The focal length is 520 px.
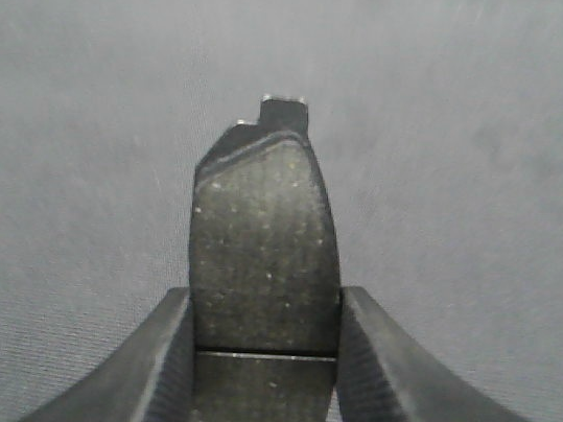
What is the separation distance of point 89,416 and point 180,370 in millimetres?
30

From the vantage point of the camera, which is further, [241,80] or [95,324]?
[241,80]

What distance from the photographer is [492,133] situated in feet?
1.360

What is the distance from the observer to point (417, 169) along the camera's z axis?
39.4cm

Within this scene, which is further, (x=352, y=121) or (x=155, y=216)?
(x=352, y=121)

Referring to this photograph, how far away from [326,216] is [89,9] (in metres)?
0.449

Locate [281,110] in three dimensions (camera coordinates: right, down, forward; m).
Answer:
(0.000, -0.024, 0.120)

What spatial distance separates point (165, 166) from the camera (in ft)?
1.277

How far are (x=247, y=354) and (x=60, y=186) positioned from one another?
0.307 meters

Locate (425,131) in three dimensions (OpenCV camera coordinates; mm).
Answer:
(114, -64, 414)

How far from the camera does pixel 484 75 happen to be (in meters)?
0.446

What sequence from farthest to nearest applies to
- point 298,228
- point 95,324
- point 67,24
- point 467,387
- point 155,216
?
point 67,24 > point 155,216 > point 95,324 > point 298,228 > point 467,387

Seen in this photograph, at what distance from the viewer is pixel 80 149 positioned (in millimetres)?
395

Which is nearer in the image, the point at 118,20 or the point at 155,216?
the point at 155,216

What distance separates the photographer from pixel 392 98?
431 mm

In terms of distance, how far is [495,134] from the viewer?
414 mm

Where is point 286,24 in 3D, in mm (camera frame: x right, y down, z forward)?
(5, -172, 473)

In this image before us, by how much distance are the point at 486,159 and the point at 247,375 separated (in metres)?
0.335

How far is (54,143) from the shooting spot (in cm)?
39.7

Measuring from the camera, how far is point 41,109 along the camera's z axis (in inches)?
16.30

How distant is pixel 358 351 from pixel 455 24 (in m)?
0.452

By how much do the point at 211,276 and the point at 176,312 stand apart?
0.050 ft

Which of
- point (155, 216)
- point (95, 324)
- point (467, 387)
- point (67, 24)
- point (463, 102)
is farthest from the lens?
point (67, 24)
